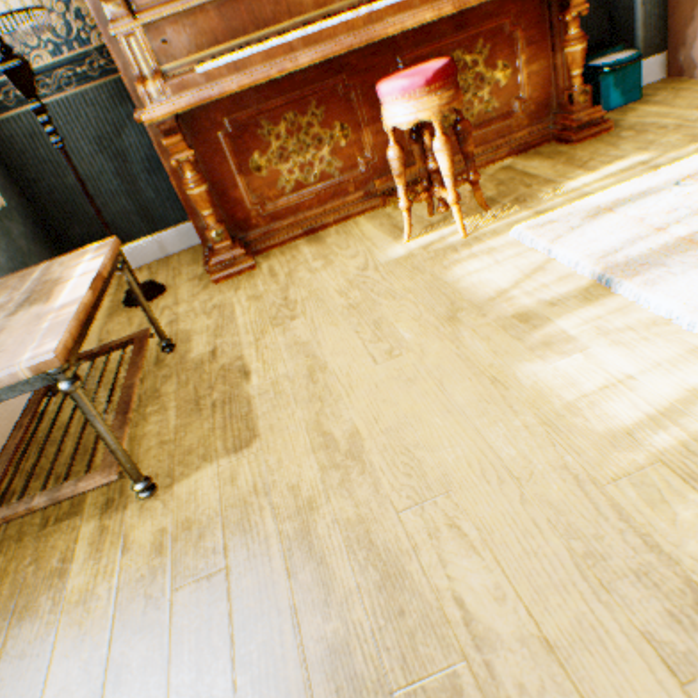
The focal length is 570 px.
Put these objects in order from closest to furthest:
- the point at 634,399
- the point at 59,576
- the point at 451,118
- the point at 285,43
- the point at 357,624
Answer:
the point at 357,624 < the point at 634,399 < the point at 59,576 < the point at 285,43 < the point at 451,118

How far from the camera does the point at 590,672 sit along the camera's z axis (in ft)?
3.06

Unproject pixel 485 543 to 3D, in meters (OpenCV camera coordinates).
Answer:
(0.31, 0.45, 1.25)

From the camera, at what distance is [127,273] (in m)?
2.60

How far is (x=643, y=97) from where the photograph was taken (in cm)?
410

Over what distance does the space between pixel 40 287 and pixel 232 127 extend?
1649mm

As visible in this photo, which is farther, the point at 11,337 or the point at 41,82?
the point at 41,82

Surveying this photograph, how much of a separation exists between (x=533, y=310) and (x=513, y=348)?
25 centimetres

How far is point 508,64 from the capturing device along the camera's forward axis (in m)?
3.66

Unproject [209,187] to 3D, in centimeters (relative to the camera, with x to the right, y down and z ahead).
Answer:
(-80, -91, 350)

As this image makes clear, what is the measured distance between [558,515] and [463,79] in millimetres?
3104

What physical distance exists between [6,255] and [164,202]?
1.22 m

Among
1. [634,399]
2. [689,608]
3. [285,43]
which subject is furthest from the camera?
[285,43]

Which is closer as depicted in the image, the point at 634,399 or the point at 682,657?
the point at 682,657

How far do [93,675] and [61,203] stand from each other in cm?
358

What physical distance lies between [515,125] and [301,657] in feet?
11.7

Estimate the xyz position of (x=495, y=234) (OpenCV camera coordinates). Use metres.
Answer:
(0.72, -0.54, 2.81)

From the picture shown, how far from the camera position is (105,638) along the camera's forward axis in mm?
1359

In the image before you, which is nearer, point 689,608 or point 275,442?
point 689,608

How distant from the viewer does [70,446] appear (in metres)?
2.29

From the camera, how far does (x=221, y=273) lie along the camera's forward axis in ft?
11.3

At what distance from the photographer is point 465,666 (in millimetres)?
1013

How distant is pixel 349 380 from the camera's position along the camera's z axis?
81.1 inches
